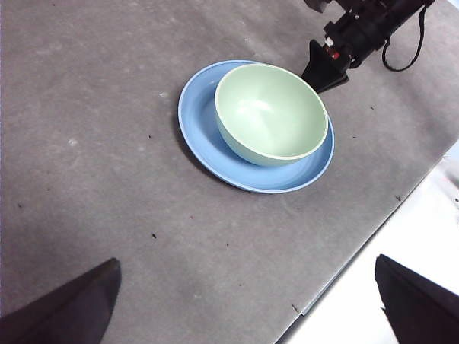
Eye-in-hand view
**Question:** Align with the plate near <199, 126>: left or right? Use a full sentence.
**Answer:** With the gripper as reference, the plate near <199, 126> sits to the left.

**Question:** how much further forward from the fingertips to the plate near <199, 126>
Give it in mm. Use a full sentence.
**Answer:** Ignoring sideways offset, the plate near <199, 126> is ahead of the fingertips along the tool axis by 315 millimeters.

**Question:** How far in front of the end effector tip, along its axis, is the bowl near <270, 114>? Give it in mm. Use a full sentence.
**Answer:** The remaining forward travel before the fingers are even with the bowl near <270, 114> is 362 millimeters.

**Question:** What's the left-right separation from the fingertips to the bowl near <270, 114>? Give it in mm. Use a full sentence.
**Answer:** The left-right offset of the bowl near <270, 114> with respect to the end effector is 27 millimeters to the right.

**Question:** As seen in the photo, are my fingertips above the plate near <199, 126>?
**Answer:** No.

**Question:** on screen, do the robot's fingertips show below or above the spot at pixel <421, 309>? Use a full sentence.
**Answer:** In the shot, the robot's fingertips are above the spot at pixel <421, 309>.

